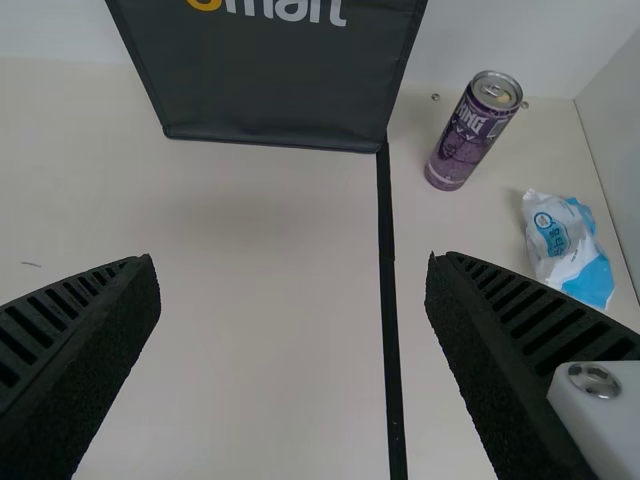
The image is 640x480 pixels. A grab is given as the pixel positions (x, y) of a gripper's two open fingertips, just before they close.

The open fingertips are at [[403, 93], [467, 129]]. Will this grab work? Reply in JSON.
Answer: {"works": false, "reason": "finger_hits_object"}

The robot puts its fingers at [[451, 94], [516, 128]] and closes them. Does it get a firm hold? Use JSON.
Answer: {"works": true}

